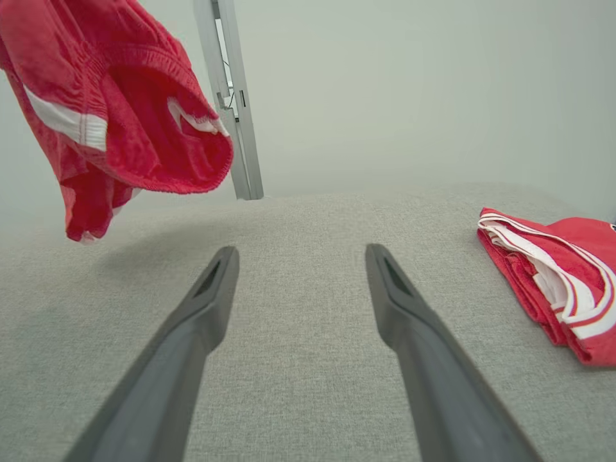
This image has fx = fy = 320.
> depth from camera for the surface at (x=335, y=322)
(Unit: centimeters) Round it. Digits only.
27
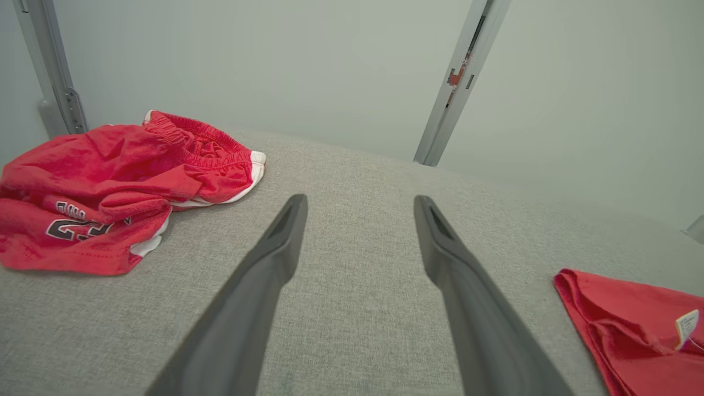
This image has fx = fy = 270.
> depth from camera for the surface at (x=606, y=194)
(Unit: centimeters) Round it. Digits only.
81
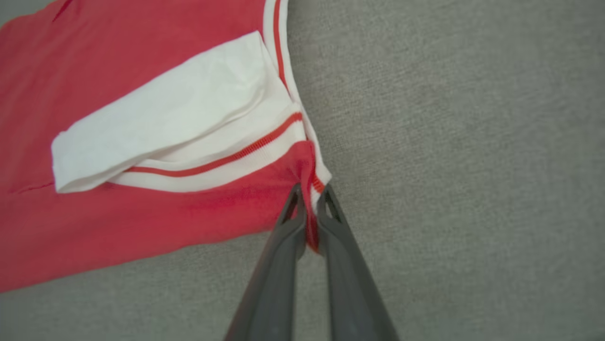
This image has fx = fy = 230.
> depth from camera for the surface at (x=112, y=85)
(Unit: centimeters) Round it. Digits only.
16
